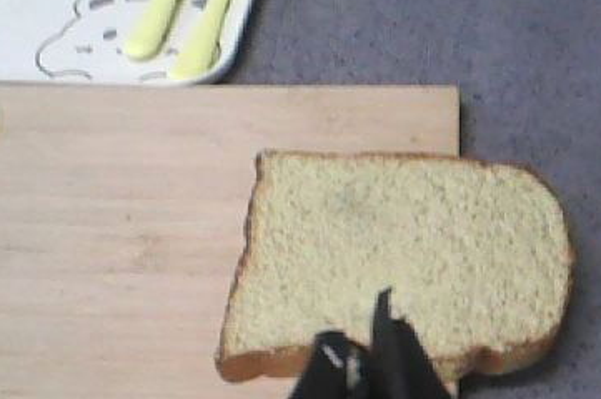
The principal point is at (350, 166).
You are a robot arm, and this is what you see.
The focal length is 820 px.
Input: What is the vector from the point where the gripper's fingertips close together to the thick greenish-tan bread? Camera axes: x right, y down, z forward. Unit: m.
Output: (0.017, 0.005, 0.230)
